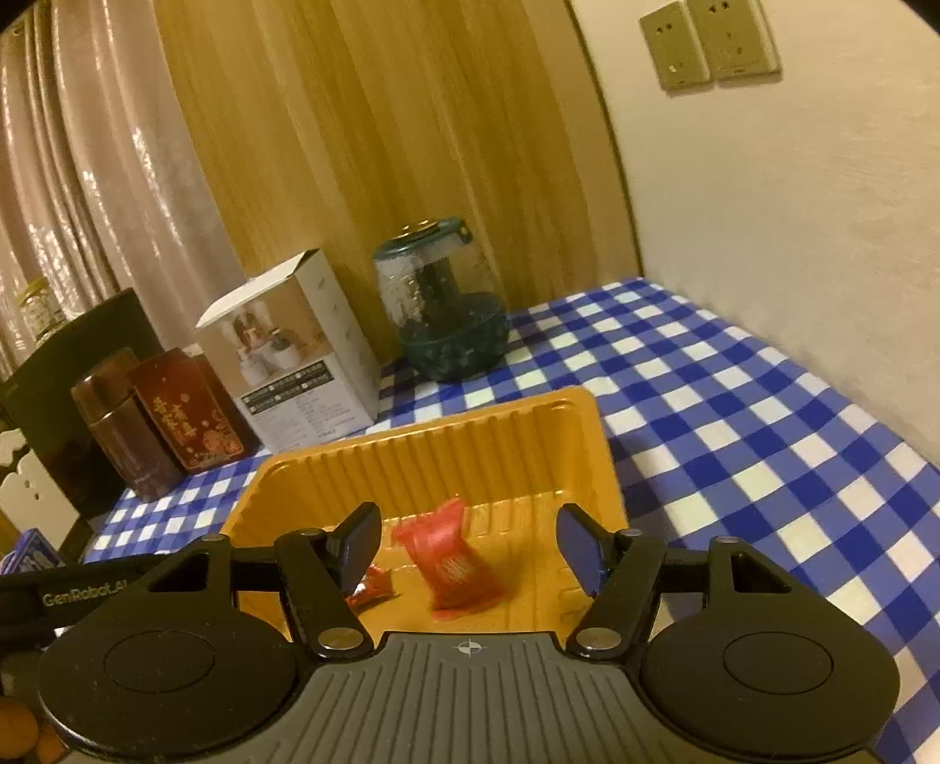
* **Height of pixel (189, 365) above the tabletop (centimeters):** 13.7
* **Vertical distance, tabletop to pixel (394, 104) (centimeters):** 31.5
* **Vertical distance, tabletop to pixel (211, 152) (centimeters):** 36.1
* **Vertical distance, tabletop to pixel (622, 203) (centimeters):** 10.8
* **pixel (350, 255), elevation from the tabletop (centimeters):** 15.5
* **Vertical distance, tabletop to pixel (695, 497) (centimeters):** 0.0
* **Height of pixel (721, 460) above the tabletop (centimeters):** 0.0
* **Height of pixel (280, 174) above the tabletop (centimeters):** 28.8
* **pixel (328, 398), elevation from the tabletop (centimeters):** 4.6
